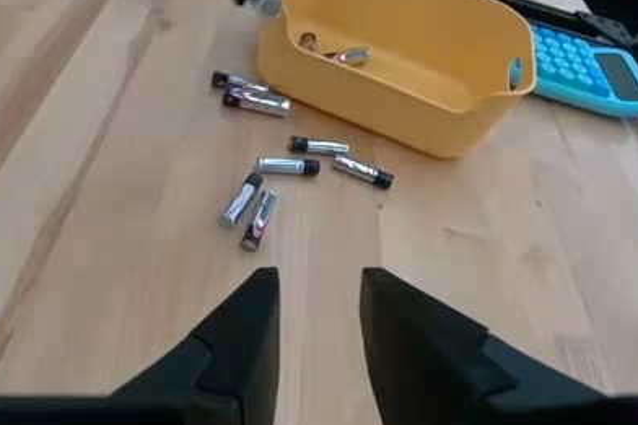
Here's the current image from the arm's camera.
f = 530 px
Input: Would a move to the left bring the gripper in line with the small dark battery located at 262,212? True or false?
Output: True
Input: Quick check: fingertips to the yellow plastic tray located at 436,77, along the approach axis, how far? No need to be exact.
Output: ~402 mm
Input: would 400 mm of forward travel leave the gripper short of the small dark battery located at 262,212
True or false?
Output: False
Input: Sideways adjustment for the yellow plastic tray located at 436,77? No need to be exact.
Output: 143 mm to the right
